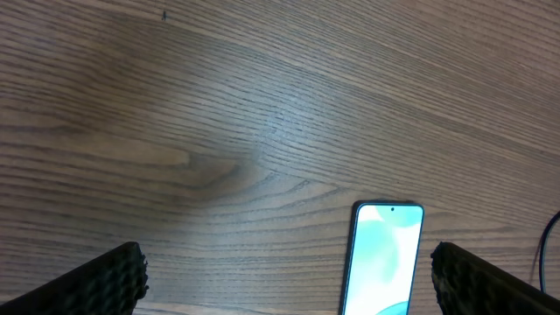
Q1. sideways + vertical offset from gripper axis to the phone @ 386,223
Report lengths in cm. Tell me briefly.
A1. Go 9.9 centimetres to the right and 9.9 centimetres down.

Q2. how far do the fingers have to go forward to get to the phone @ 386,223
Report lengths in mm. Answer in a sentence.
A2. The along-axis distance from the fingertips to the phone @ 386,223 works out to 140 millimetres.

